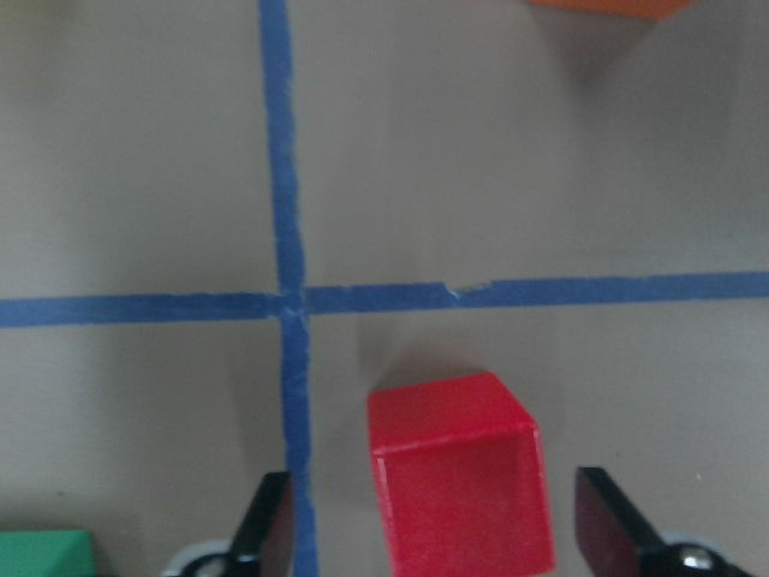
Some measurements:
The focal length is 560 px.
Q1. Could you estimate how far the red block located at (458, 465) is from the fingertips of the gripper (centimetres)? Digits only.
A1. 1.1

